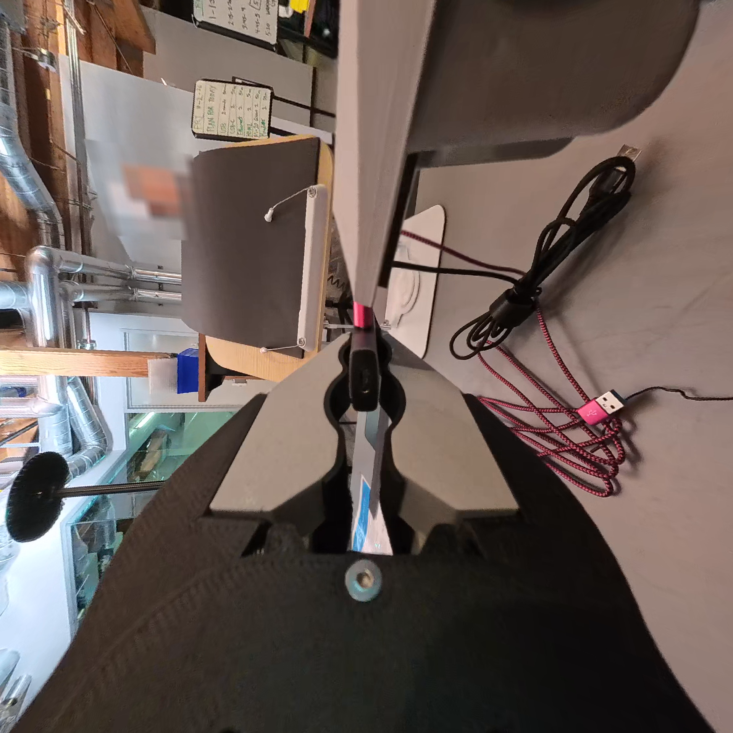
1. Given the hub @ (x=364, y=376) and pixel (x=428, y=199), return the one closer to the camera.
The hub @ (x=364, y=376)
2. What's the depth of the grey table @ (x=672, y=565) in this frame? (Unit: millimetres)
180mm
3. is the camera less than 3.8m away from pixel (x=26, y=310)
Yes
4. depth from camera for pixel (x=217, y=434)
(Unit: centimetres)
8.1cm
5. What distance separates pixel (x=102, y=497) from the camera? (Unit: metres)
3.360m
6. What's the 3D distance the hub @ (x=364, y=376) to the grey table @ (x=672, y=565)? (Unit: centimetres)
22.9cm
